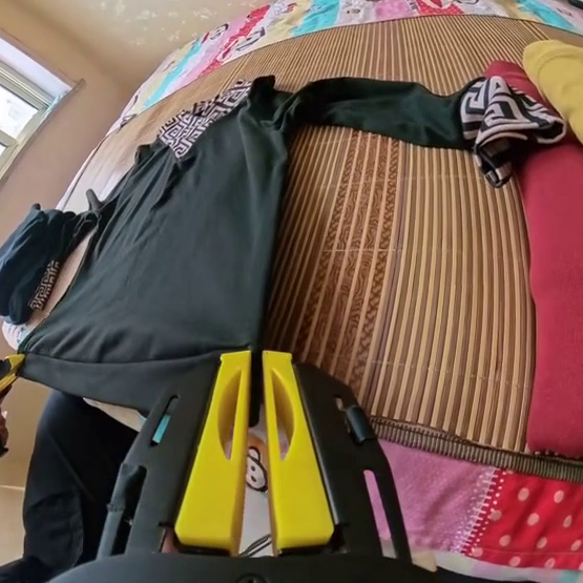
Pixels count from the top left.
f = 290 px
[request] What's the distance to the spot at (x=445, y=173) from the camera position (cm)?
[reply] I'd say 25.8 centimeters.
[request] distance from camera to the black long sleeve at (x=166, y=257) (cm)?
[reply] I'd estimate 35.6 centimeters.
[request] depth from camera for the woven mat at (x=398, y=269)
I need it in cm.
[reply] Estimated at 23.3 centimeters.
[request] Depth to the spot at (x=295, y=521), please. I need it in cm.
[reply] The spot at (x=295, y=521) sits about 5.2 centimeters away.
[request] farther from camera: the spot at (x=163, y=138) or the spot at (x=105, y=261)?
[reply] My answer is the spot at (x=163, y=138).
[request] Estimate the distance from the camera to the spot at (x=495, y=341). I need it in cm.
[reply] The camera is 17.6 centimeters from the spot at (x=495, y=341).
[request] quick q: the spot at (x=420, y=230) under 9.7 centimeters from the cam?
[reply] No.
